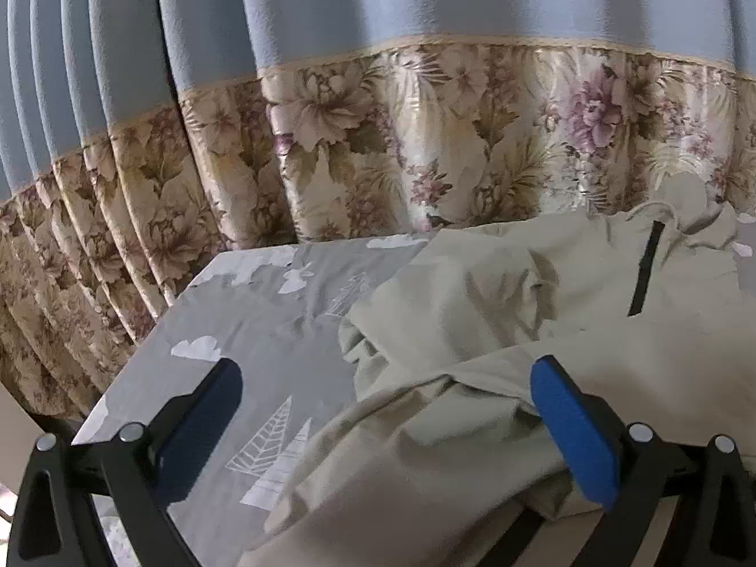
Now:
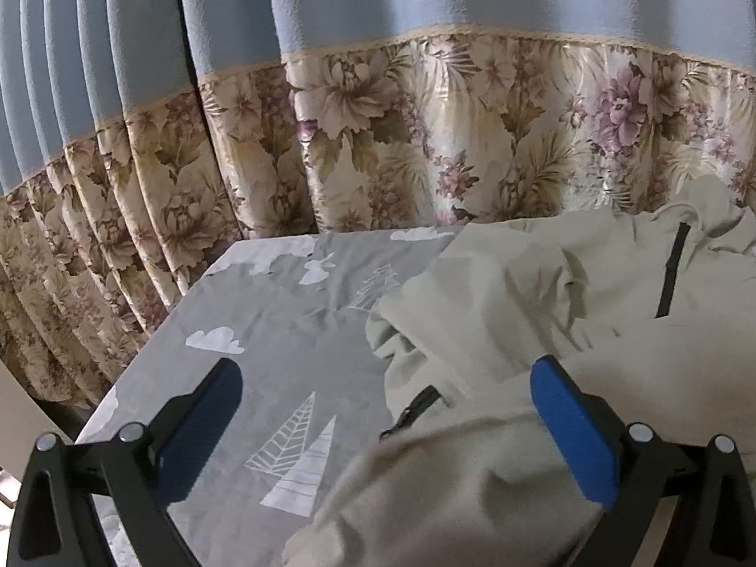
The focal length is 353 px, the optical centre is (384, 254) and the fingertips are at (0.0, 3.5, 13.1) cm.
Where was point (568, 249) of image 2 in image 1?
[537, 252]
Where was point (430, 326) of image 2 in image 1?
[392, 331]
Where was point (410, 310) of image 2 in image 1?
[376, 316]
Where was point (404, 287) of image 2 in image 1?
[374, 294]
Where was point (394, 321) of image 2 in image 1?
[362, 327]
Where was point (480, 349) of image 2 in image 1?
[437, 352]
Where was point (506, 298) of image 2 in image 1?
[467, 302]
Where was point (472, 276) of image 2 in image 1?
[434, 282]
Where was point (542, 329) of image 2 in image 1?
[506, 332]
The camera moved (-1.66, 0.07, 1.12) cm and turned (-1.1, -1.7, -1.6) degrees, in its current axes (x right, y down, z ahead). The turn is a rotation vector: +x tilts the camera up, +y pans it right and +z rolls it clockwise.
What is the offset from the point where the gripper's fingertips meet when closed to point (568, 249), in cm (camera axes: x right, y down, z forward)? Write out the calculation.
In image 1: (537, 252)
Lens distortion: too large to triangulate
Depth by eye ≈ 31.7 cm
Right of the camera ≈ 18.2 cm
Down from the camera ≈ -0.5 cm
From the fingertips = (right, down, depth) − fingertips = (18.2, -0.5, 31.7) − (0.0, 3.5, 13.1) = (18.2, -4.0, 18.6) cm
Would closing now pinch that exact spot? no
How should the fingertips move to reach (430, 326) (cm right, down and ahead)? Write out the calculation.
In image 1: (392, 331)
Lens distortion: small
Without the rotation = (392, 331) rotated by (1.1, 1.7, 1.6) degrees = (400, 324)
Parallax in x = 400 − 430 = -30 px
Pixels from centre = 400 − 384 = 16 px
Depth = (focal length × move right − pixels from centre × move ahead) ÷ parallax = (353 × (-1.66) − 16 × 1.12) ÷ (-30) = (-585.98 − 17.92) ÷ (-30) = -603.9 ÷ (-30) = 20.1 cm
Right of the camera = (x − centre x) × depth ÷ focal length = (430 − 384) × 20.1 ÷ 353 = 2.6 cm
Down from the camera = (y − centre y) × depth ÷ focal length = (326 − 254) × 20.1 ÷ 353 = 4.1 cm
From the fingertips = (right, down, depth) − fingertips = (2.6, 4.1, 20.1) − (0.0, 3.5, 13.1) = (2.6, 0.6, 7.0) cm
Would closing now pinch that exact spot? no
